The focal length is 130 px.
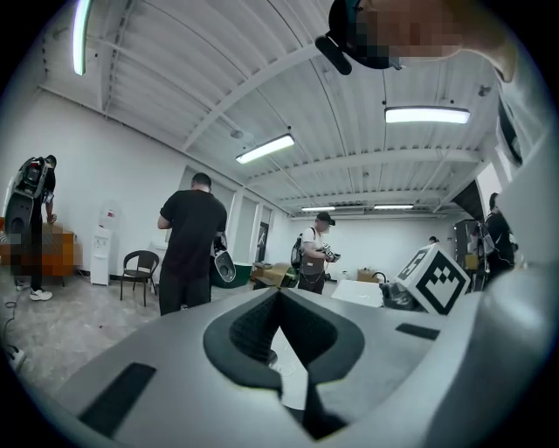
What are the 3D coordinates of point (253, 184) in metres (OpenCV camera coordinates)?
(-0.681, -1.096, 3.588)

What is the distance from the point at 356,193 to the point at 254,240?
357.7cm

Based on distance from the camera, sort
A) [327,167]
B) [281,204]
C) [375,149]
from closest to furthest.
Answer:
[375,149]
[327,167]
[281,204]

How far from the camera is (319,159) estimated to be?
8.346ft

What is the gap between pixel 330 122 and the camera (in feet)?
5.323

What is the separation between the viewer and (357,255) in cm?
427.2

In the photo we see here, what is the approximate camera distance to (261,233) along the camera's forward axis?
4826 millimetres

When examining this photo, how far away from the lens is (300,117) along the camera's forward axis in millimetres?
1629

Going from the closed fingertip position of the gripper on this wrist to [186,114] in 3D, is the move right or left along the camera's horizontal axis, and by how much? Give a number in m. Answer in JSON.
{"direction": "left", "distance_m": 1.529}

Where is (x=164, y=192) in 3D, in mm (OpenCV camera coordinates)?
(-2307, -617, 2170)

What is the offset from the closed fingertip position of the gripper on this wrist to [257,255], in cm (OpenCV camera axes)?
(-77.0, 114.7, 461.8)

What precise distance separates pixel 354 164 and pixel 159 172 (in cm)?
387.2

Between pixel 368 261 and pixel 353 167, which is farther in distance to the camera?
pixel 368 261

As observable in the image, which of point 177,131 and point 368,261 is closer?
point 177,131

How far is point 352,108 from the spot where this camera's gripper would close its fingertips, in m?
2.214

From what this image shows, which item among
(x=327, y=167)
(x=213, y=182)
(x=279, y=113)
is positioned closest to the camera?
(x=279, y=113)

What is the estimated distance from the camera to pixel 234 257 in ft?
12.366

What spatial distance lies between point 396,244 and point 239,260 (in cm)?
534.5

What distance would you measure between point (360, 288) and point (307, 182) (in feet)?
9.320

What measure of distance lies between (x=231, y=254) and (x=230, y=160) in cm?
247.7

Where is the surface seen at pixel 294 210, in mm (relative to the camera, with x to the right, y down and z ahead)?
(681, -521, 5314)

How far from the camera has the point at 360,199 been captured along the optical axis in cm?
354.1

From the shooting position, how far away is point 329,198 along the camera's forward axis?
4.071 metres

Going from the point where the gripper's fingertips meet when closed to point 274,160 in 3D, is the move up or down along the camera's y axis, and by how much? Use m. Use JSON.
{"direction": "up", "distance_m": 1.303}

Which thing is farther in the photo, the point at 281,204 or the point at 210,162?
the point at 281,204

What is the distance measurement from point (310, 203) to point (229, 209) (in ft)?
8.674

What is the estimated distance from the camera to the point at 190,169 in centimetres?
267.4
